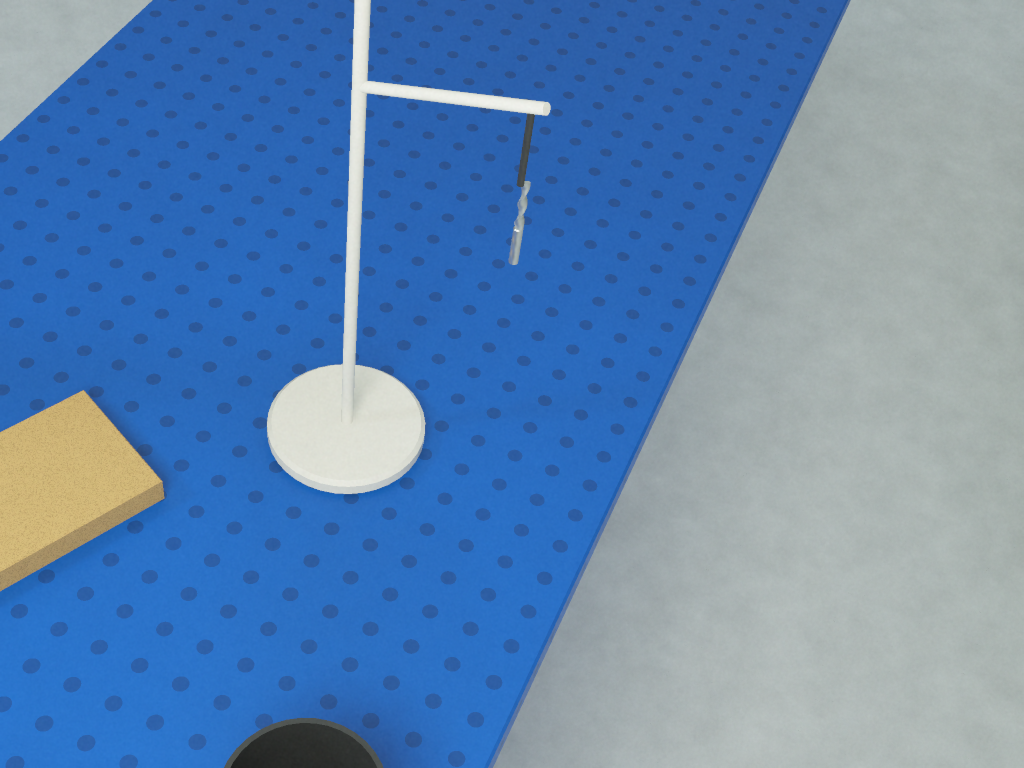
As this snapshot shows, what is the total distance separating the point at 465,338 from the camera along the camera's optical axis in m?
1.06

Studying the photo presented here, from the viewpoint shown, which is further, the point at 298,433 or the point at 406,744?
the point at 298,433

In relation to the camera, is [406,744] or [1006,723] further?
[1006,723]

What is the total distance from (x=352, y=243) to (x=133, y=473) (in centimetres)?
21.9

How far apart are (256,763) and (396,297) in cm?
42.2

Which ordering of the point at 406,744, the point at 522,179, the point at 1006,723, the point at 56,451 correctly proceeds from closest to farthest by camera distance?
the point at 522,179, the point at 406,744, the point at 56,451, the point at 1006,723

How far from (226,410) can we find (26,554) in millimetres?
174

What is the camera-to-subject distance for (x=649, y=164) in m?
1.21

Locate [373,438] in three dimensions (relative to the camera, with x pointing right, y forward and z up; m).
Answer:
(-0.094, 0.972, -0.037)

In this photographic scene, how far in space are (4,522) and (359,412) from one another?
240 mm

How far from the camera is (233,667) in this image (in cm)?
86.4

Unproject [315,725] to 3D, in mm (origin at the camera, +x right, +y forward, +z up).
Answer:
(-102, 744, -177)

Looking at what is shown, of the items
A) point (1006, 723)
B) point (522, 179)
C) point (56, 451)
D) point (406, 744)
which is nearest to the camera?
point (522, 179)

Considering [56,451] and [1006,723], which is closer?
[56,451]

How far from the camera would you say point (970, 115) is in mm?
2350

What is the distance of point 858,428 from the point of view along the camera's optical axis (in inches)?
73.97

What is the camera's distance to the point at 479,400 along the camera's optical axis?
1022 mm

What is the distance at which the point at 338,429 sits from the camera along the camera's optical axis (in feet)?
3.19

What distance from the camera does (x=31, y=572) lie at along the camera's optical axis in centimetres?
88.9

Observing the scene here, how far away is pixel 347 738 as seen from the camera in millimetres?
744

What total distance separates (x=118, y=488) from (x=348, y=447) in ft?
0.50

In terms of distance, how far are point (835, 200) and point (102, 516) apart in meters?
1.52

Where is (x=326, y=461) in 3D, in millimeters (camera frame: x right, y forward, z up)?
(-123, 955, -52)
